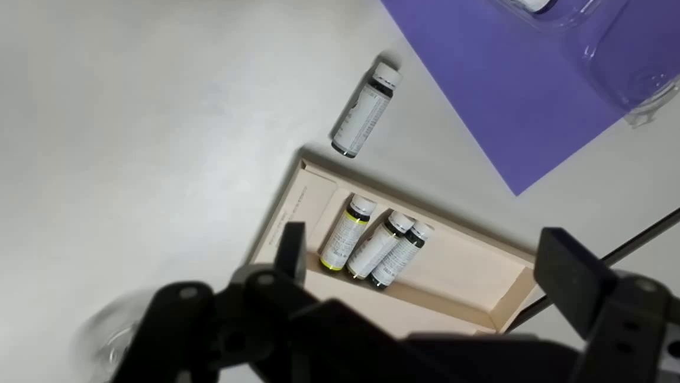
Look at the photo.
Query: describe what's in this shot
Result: A black gripper is over a white table with a pale open box holding small capped bottles, another bottle lying outside it, and a purple sheet with clear plastic on it.
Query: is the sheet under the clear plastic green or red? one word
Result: Purple
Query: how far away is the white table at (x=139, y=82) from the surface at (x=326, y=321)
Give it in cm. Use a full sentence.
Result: In the real scene, the surface at (x=326, y=321) and the white table at (x=139, y=82) are separated by 29.7 cm, point to point.
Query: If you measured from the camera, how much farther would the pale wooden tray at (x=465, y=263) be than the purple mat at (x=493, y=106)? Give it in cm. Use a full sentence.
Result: Subtracting the depth of the purple mat at (x=493, y=106) from that of the pale wooden tray at (x=465, y=263) gives 7.1 cm.
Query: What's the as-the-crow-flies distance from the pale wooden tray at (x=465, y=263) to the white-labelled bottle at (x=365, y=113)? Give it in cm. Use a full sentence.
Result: The pale wooden tray at (x=465, y=263) and the white-labelled bottle at (x=365, y=113) sit about 20.9 cm from each other.
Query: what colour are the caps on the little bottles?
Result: White
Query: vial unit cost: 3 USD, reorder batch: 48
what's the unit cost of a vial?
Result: 3 USD
